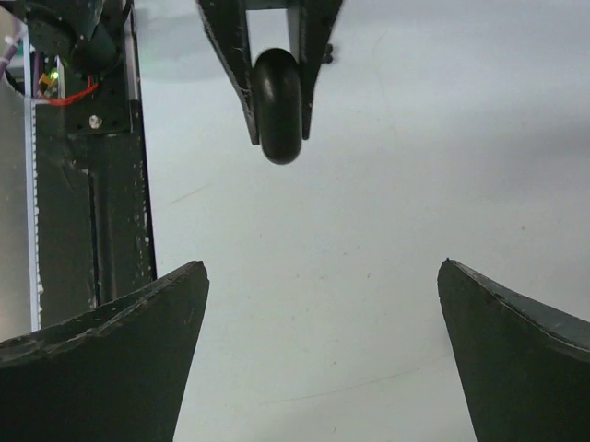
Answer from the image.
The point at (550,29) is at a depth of 54.7 cm.
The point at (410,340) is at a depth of 45.9 cm.
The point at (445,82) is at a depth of 52.3 cm.
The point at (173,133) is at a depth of 49.6 cm.
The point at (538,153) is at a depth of 51.0 cm.
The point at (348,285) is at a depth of 46.8 cm.
